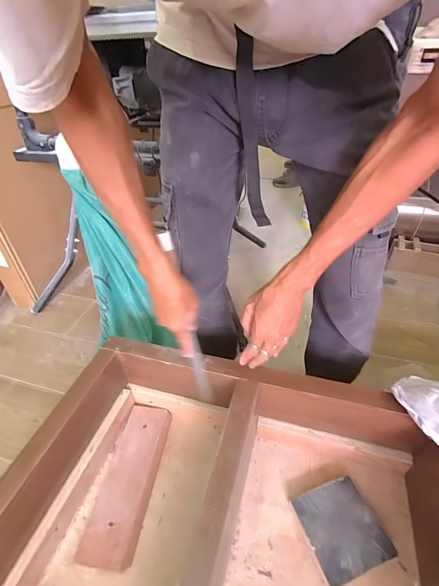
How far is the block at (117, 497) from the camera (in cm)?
53.0
